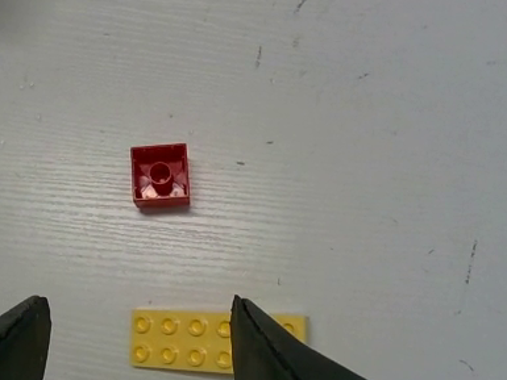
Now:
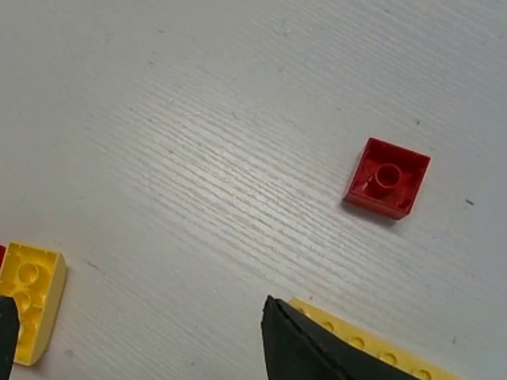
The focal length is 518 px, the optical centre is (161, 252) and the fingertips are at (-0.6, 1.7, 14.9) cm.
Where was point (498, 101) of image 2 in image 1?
[225, 72]
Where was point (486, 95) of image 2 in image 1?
[214, 70]
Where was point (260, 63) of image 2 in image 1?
[21, 120]
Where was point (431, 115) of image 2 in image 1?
[178, 105]
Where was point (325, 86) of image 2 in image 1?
[84, 116]
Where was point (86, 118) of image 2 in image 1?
out of view
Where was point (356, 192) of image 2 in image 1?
[142, 198]
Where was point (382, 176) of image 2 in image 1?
[156, 175]
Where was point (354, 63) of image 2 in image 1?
[99, 88]
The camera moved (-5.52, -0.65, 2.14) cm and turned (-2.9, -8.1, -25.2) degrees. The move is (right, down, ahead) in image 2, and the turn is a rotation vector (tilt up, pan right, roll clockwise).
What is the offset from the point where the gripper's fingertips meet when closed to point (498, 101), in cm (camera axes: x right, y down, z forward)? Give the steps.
Same point in image 1: (225, 72)
Lens distortion: small
Without the rotation = (225, 72) rotated by (2.9, 8.1, 25.2) degrees = (382, 99)
Shift in x = 382 − 498 = -116 px
Pixels from centre = 382 − 161 = 221 px
Depth = (focal length × move right − pixels from centre × move ahead) / shift = (518 × (-5.52) − 221 × 2.14) / (-116) = (-2859.36 − 472.94) / (-116) = -3332.3 / (-116) = 28.7 cm
Right of the camera ≈ 19.0 cm
Down from the camera ≈ -8.5 cm
From the fingertips = (right, down, depth) − fingertips = (19.0, -8.5, 28.7) − (-0.6, 1.7, 14.9) = (19.6, -10.2, 13.8) cm
Would closing now pinch that exact spot? no
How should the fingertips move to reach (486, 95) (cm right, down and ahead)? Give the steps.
Same point in image 1: (214, 70)
Lens distortion: small
Without the rotation = (214, 70) rotated by (2.9, 8.1, 25.2) degrees = (372, 92)
Shift in x = 372 − 486 = -114 px
Pixels from centre = 372 − 161 = 211 px
Depth = (focal length × move right − pixels from centre × move ahead) / shift = (518 × (-5.52) − 211 × 2.14) / (-114) = (-2859.36 − 451.54) / (-114) = -3310.9 / (-114) = 29.0 cm
Right of the camera ≈ 18.5 cm
Down from the camera ≈ -8.9 cm
From the fingertips = (right, down, depth) − fingertips = (18.5, -8.9, 29.0) − (-0.6, 1.7, 14.9) = (19.1, -10.6, 14.1) cm
Would closing now pinch that exact spot? no
